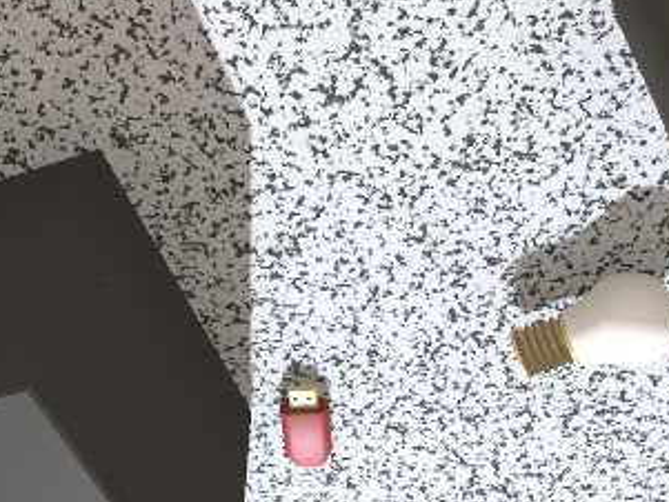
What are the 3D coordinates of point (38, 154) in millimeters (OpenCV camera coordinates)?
(-72, -24, 265)

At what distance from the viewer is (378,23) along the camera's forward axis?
0.801 ft

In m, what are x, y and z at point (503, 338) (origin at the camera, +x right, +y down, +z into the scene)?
(0.046, 0.024, 0.303)

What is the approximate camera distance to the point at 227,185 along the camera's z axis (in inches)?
10.68

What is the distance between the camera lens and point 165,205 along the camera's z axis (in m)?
0.275

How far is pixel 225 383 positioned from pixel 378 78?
10.0 centimetres

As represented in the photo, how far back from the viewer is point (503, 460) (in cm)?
33.4

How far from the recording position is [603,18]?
9.61 inches

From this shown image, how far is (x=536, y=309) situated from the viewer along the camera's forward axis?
0.297 metres

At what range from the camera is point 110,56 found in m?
0.249

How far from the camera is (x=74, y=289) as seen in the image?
0.754 ft
